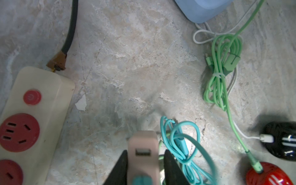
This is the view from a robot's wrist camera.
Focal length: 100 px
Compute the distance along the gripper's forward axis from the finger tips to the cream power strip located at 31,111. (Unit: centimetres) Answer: 3 centimetres
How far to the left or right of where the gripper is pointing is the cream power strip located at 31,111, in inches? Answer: left by 5 inches
